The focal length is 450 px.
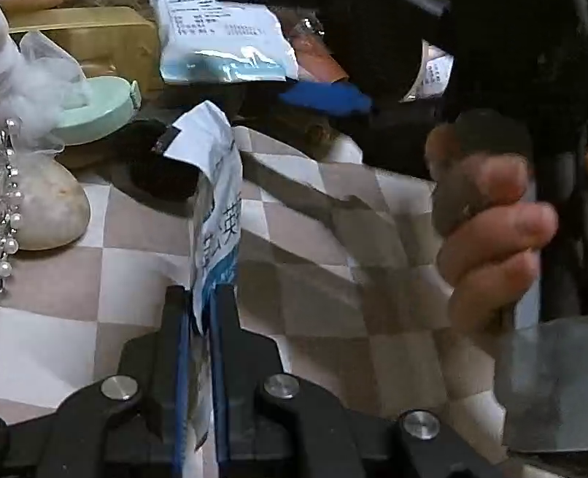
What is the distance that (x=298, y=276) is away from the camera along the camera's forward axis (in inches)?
8.37

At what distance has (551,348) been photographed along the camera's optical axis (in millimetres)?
95

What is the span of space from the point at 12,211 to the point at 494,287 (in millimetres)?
167

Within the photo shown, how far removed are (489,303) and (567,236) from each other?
2.9 cm

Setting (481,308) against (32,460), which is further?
(481,308)

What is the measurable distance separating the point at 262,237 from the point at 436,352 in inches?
4.14

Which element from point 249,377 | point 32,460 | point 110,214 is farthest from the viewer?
point 110,214

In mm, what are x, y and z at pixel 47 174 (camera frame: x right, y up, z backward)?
(-104, 26, -168)

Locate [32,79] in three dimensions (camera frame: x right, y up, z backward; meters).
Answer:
(-0.112, 0.069, -0.162)

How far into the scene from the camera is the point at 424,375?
0.665 ft

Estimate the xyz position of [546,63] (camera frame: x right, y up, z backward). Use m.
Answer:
(0.078, 0.047, -0.111)

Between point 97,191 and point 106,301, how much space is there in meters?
0.061

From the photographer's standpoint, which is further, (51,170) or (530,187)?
(51,170)

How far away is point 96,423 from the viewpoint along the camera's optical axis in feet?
0.217

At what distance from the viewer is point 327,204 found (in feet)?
0.814

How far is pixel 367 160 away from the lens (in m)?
0.226

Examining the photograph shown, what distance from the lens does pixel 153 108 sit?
0.641ft

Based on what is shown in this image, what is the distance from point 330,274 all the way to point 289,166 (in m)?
0.073

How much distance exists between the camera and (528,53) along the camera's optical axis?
4.47 inches

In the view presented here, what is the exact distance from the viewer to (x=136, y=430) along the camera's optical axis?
0.235 feet

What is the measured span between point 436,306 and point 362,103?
0.111m

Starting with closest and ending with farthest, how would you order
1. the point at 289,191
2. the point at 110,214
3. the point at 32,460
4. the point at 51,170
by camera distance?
the point at 32,460 → the point at 51,170 → the point at 110,214 → the point at 289,191

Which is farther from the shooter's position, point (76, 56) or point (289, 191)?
point (289, 191)
